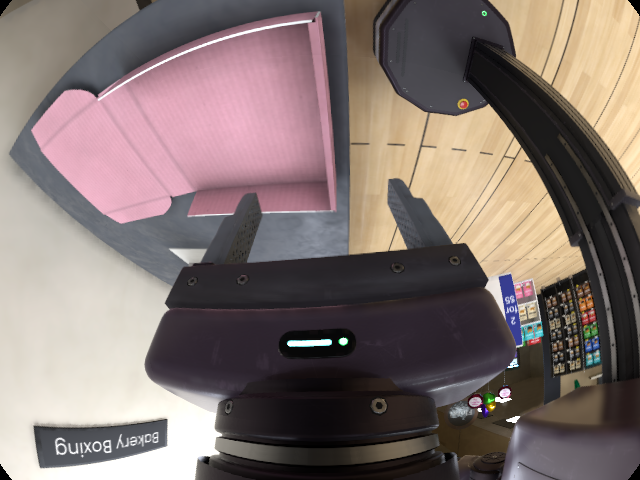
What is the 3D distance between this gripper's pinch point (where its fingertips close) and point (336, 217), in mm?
209

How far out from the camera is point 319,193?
0.940 feet

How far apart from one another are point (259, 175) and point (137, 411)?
1012mm

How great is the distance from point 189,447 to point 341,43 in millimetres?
1558

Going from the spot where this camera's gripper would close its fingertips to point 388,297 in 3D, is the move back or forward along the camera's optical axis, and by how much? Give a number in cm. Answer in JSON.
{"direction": "back", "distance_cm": 9.7}

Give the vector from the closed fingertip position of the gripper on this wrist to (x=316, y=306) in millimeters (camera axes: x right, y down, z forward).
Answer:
(-3, 49, -95)

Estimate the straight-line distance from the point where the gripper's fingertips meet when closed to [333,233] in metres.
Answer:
0.253

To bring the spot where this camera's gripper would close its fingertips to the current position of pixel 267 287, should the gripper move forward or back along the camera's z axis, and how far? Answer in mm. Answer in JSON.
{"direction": "back", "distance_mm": 90}

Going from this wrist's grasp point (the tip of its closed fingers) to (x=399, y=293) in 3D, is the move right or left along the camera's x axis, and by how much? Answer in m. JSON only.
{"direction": "right", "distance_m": 0.021}

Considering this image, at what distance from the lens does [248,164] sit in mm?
272

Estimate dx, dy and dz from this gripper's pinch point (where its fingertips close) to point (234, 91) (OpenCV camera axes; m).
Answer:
(-0.083, -0.112, 0.022)

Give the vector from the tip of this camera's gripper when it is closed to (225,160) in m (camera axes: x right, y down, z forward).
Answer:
(-0.119, -0.069, 0.104)

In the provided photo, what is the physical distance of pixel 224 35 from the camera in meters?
0.107

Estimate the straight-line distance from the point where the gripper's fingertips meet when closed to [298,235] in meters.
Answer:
0.268

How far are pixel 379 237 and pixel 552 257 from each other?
294.9 cm

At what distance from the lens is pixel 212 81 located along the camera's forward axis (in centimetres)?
17.1

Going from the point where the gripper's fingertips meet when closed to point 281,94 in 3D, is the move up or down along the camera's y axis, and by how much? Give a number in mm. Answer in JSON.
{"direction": "up", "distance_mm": 106}

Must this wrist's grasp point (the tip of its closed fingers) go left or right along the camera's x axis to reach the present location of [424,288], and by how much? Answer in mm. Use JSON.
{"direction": "right", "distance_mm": 29}

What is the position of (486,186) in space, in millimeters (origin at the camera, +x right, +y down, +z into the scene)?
(1195, -384, 1368)

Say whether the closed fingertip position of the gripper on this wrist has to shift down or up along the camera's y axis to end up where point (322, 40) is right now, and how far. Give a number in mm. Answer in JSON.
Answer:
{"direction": "up", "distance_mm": 110}
